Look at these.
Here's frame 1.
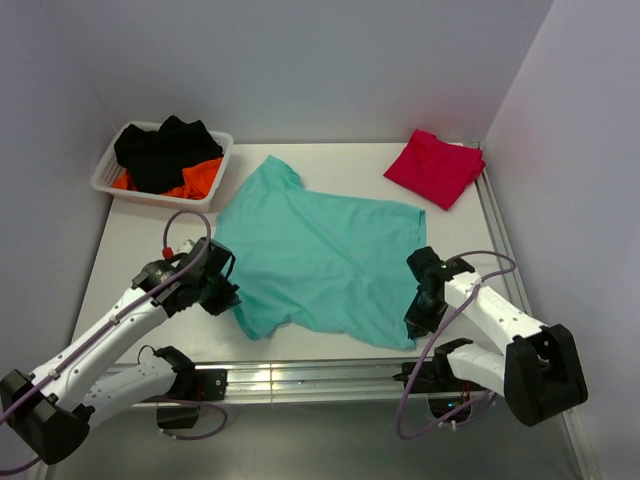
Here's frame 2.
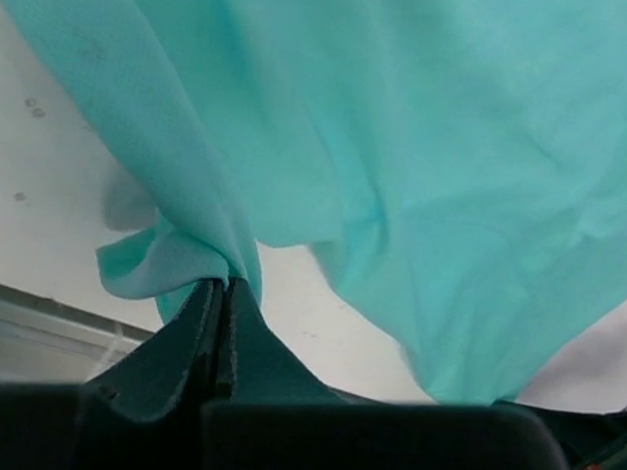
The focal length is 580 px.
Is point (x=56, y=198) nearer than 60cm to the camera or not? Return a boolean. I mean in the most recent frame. True
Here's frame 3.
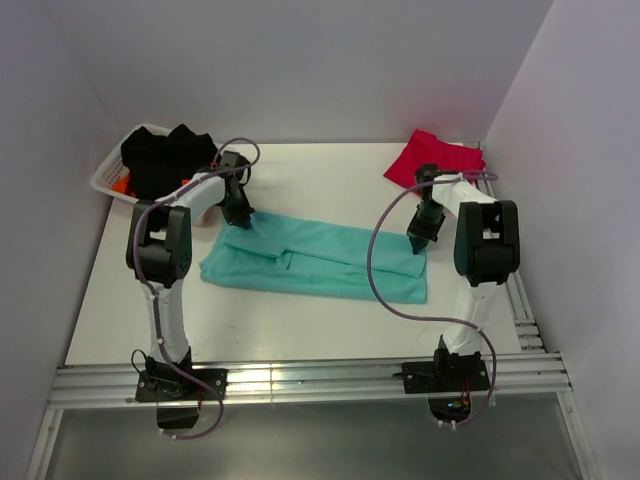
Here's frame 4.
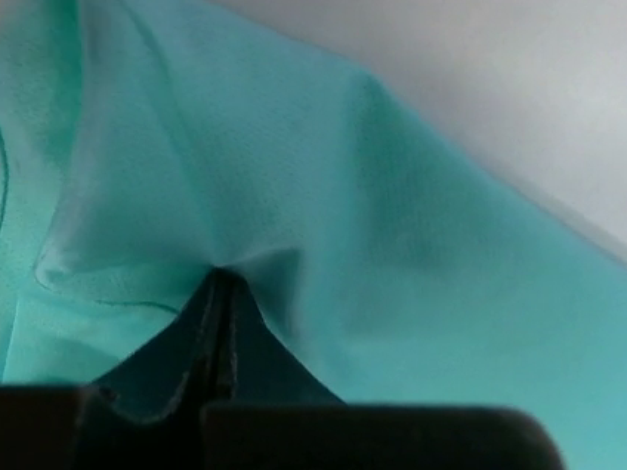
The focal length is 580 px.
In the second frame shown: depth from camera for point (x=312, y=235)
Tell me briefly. The depth is 29.9cm.
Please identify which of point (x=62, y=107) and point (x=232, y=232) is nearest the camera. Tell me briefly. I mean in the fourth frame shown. Point (x=62, y=107), by the look of it.
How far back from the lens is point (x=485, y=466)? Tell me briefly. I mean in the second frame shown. Somewhere near 3.2cm.
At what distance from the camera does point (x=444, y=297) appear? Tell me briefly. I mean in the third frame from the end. The camera is 39.3cm from point (x=444, y=297).
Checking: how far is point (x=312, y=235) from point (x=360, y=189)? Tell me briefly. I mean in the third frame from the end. 3.4cm or so.
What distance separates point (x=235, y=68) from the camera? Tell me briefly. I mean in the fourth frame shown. Somewhere near 11.9cm.
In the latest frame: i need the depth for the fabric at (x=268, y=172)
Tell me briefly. Looks like 13.2cm.
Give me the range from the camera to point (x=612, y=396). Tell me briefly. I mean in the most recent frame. Roughly 21.0cm from the viewpoint.
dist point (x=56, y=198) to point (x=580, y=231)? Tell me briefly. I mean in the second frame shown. My estimate is 33.9cm.
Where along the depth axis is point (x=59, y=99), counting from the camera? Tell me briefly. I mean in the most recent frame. Close to 11.7cm.
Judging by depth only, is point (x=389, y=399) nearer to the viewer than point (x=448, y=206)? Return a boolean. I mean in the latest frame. False
